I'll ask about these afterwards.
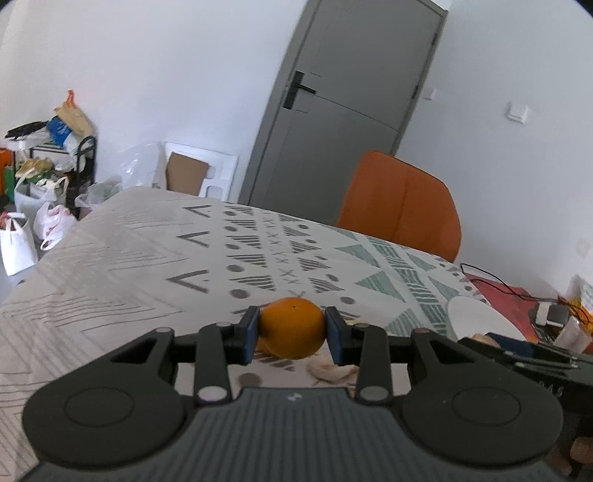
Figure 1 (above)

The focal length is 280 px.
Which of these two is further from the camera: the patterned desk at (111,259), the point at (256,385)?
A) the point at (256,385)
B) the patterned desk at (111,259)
B) the patterned desk at (111,259)
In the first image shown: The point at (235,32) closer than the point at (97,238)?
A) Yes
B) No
B) No
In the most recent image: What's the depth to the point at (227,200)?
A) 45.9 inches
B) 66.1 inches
B) 66.1 inches
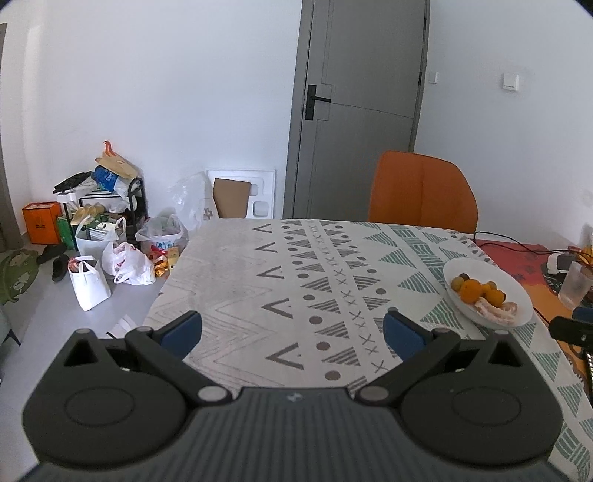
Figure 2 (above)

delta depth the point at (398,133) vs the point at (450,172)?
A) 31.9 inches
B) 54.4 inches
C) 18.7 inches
A) 31.9 inches
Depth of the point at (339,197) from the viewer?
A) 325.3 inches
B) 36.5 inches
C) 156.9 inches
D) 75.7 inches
D) 75.7 inches
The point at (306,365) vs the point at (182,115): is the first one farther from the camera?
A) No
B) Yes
A) No
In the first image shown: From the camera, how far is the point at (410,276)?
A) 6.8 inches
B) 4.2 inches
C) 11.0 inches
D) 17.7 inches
D) 17.7 inches
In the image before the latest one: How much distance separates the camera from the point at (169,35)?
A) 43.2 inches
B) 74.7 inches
A) 43.2 inches
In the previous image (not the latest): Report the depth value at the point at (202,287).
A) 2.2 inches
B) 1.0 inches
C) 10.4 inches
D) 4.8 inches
C) 10.4 inches
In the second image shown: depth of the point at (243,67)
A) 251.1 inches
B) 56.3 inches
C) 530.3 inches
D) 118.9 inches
B) 56.3 inches
